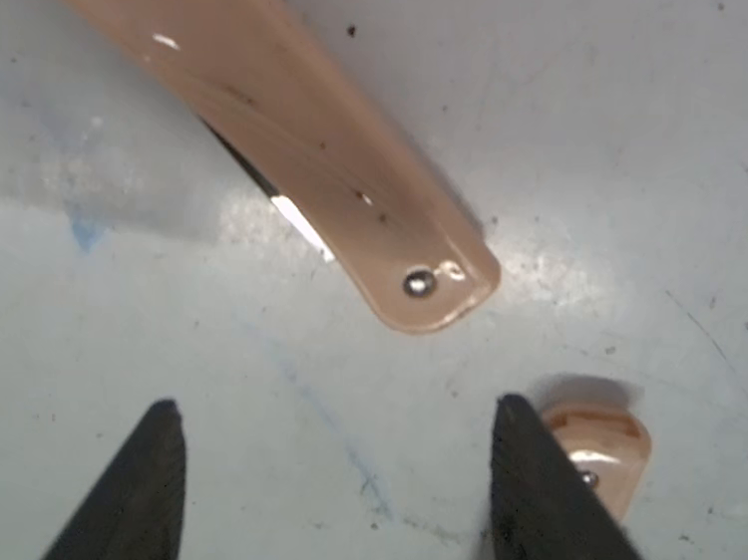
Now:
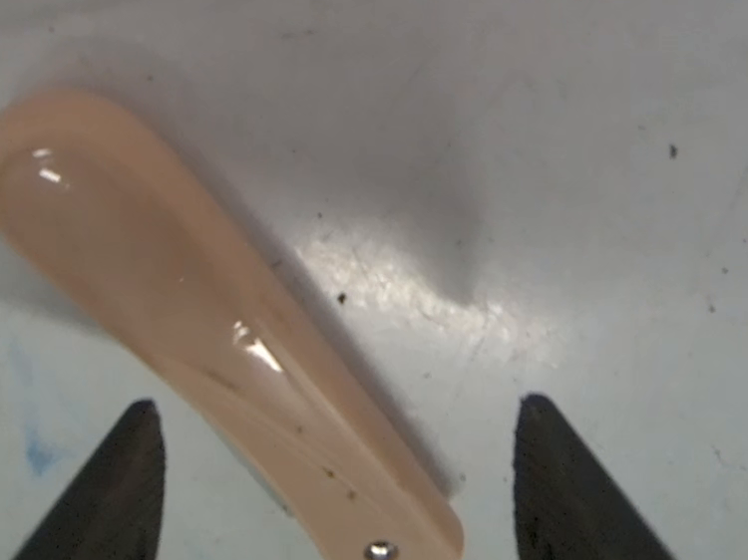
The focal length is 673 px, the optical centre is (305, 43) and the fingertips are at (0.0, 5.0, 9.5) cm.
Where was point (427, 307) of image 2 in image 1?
[436, 31]
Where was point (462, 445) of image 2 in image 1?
[488, 188]
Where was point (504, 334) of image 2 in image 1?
[516, 55]
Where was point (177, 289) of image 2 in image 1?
[186, 1]
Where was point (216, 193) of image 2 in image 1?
out of view
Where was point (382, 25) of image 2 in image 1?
out of view
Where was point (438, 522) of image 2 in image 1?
[472, 251]
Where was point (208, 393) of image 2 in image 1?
[229, 111]
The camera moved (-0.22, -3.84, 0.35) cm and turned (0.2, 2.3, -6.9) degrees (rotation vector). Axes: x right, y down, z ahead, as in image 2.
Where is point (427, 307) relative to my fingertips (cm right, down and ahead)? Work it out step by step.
Match in image 1: (436, 31)
Lens distortion: small
With the camera's turn undone = (436, 31) rotated by (-0.2, -2.3, 6.9) degrees = (409, 48)
Shift in y = 48 - 307 = -259 px
Pixels from centre = 48 - 43 = 5 px
Depth = (focal length * move down - pixels from centre * move ahead) / shift = (673 * (-3.84) - 5 * 0.35) / (-259) = (-2584.32 - 1.75) / (-259) = -2586.07 / (-259) = 10.0 cm
Right of the camera ~ 1.8 cm
Down from the camera ~ 3.7 cm
Offset = (right, down, depth) - fingertips = (1.8, 3.7, 10.0) - (0.0, 5.0, 9.5) = (1.8, -1.3, 0.5) cm
Between the fingers? maybe
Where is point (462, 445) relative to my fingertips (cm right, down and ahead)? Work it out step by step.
Match in image 1: (488, 188)
Lens distortion: small
With the camera's turn undone = (488, 188) rotated by (-0.2, -2.3, 6.9) degrees = (441, 208)
Shift in y = 208 - 445 = -237 px
Pixels from centre = 208 - 43 = 165 px
Depth = (focal length * move down - pixels from centre * move ahead) / shift = (673 * (-3.84) - 165 * 0.35) / (-237) = (-2584.32 - 57.75) / (-237) = -2642.07 / (-237) = 11.1 cm
Right of the camera ~ 2.6 cm
Down from the camera ~ 6.2 cm
Offset = (right, down, depth) - fingertips = (2.6, 6.2, 11.1) - (0.0, 5.0, 9.5) = (2.6, 1.2, 1.6) cm
Between the fingers? maybe
